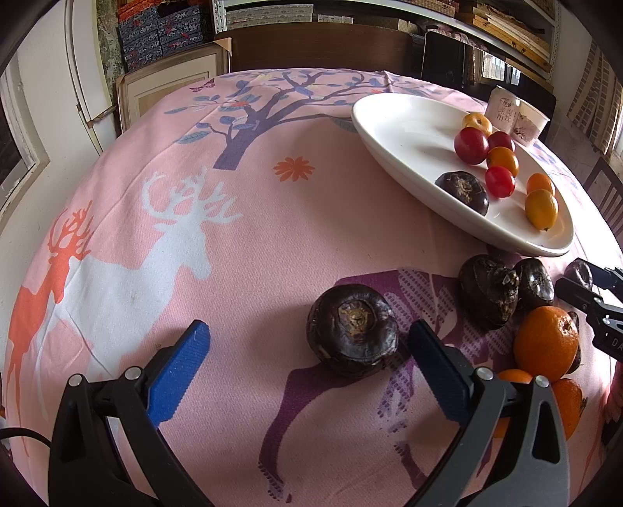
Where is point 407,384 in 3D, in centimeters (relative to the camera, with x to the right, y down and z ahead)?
(4.8, 6.1, 9.6)

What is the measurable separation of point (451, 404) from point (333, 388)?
0.05 m

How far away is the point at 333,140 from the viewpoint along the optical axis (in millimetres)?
211

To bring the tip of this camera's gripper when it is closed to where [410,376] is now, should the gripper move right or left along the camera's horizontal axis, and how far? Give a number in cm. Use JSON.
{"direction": "right", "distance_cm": 5.0}

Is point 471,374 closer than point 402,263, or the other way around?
point 471,374

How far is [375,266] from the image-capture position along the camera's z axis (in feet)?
0.44

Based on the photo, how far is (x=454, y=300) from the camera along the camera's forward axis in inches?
4.76

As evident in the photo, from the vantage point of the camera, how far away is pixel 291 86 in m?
0.33

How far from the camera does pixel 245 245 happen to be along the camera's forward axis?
14.2cm

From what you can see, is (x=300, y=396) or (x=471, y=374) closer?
(x=471, y=374)

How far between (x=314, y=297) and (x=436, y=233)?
0.319 ft

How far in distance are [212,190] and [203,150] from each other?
2.85 inches

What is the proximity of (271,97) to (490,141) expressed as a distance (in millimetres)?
307

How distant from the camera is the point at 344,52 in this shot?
0.77m

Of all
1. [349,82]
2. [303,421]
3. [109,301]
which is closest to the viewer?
[303,421]

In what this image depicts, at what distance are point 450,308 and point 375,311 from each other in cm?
5.8

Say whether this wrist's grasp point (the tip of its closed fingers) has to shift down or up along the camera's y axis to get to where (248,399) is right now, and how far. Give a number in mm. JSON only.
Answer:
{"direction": "down", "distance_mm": 30}

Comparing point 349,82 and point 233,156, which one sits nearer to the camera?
point 233,156

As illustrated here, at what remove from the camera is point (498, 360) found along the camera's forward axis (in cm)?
9.7

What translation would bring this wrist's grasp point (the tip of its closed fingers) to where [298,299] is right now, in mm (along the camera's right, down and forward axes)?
(-5, -13, -8)

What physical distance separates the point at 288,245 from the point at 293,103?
236 millimetres

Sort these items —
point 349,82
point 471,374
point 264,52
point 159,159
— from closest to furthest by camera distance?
point 471,374 → point 159,159 → point 349,82 → point 264,52

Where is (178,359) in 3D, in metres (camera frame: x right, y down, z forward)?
(-0.051, 0.041, 0.079)

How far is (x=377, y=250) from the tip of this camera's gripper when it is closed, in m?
0.06

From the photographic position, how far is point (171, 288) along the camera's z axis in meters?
0.12

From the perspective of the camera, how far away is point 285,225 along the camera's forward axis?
0.15 m

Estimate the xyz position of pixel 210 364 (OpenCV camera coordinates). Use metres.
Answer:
(-0.047, 0.052, 0.101)
